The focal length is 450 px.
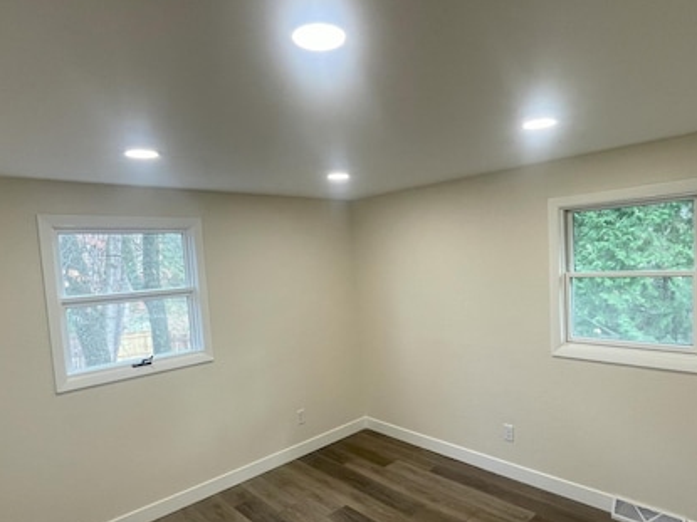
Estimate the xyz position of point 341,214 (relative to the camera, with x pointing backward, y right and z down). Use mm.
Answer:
(-4461, -43, -446)

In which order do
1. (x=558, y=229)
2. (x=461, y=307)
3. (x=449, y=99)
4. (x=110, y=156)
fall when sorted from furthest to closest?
(x=461, y=307) → (x=558, y=229) → (x=110, y=156) → (x=449, y=99)

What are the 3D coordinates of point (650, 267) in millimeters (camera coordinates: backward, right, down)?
(-2582, 1849, 44)

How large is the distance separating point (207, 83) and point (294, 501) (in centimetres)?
287

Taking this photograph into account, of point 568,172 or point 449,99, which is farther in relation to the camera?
point 568,172

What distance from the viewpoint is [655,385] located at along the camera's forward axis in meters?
2.46

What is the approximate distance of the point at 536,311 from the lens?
303 cm

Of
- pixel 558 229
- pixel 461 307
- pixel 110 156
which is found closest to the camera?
pixel 110 156

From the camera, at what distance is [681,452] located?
2364 mm

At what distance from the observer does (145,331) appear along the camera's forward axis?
3.35 meters

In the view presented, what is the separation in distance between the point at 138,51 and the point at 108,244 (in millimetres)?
2229

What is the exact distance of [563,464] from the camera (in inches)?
115

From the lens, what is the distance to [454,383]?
3.62 metres

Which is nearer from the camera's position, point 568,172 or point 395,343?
point 568,172

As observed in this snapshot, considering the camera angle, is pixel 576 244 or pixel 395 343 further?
pixel 395 343

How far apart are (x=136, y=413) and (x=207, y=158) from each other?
184 cm

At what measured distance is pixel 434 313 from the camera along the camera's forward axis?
12.3 ft

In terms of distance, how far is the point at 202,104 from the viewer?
69.2 inches

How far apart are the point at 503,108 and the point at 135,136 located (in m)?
1.61

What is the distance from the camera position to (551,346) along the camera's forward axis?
2941mm

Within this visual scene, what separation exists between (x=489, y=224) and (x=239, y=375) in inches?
91.2

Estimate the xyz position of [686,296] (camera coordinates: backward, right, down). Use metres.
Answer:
(-2.43, 1.96, 0.21)

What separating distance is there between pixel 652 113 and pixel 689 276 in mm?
1037
